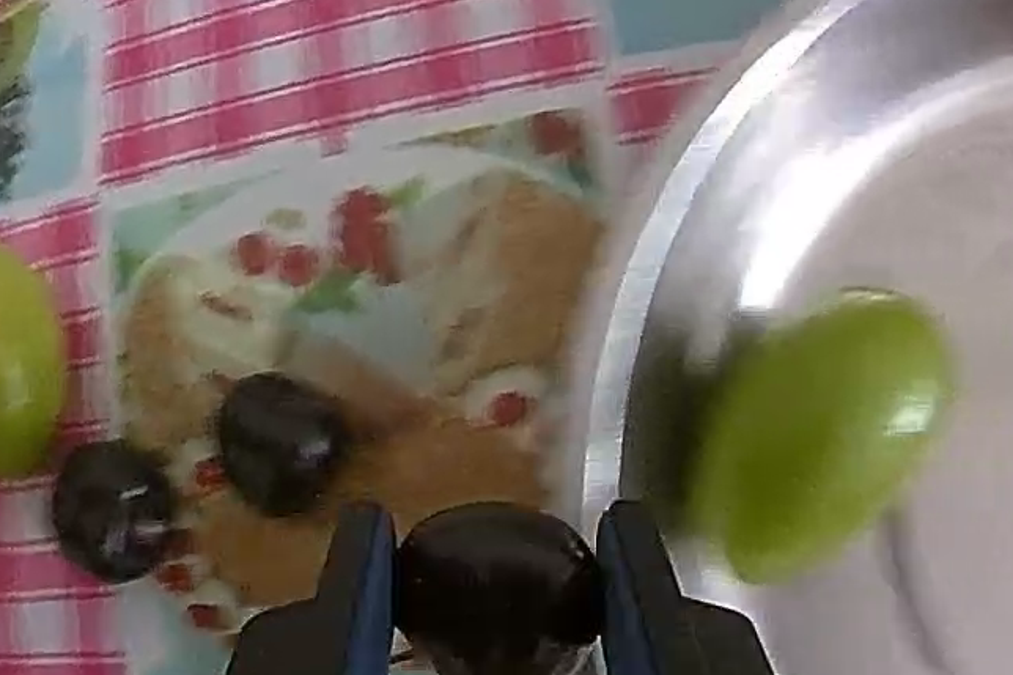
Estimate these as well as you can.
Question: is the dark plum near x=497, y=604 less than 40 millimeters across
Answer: yes

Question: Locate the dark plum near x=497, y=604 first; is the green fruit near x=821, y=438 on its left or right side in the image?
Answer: right

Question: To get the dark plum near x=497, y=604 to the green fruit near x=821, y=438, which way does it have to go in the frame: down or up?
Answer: up

